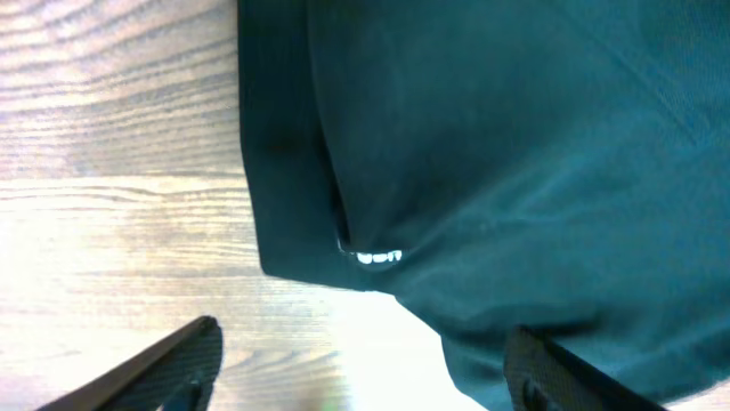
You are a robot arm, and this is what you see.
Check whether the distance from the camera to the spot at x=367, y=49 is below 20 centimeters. yes
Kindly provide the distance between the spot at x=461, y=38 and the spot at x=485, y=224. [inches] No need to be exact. It's about 4 inches.
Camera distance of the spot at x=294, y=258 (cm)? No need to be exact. 23 centimeters, roughly.
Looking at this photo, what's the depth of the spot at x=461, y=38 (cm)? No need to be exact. Estimated at 15 centimeters.
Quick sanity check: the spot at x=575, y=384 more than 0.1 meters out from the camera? no
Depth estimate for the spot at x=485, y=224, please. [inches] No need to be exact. Maybe 8 inches.
